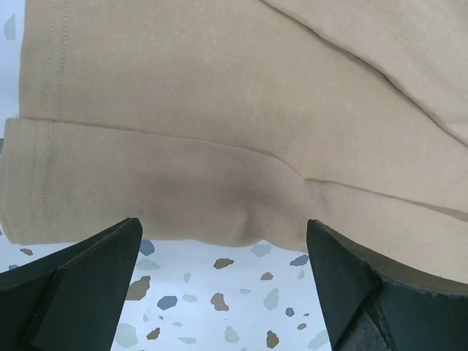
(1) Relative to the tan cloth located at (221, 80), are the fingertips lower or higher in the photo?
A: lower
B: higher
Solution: A
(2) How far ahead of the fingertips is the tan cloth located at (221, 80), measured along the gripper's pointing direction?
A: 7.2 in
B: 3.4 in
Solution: B
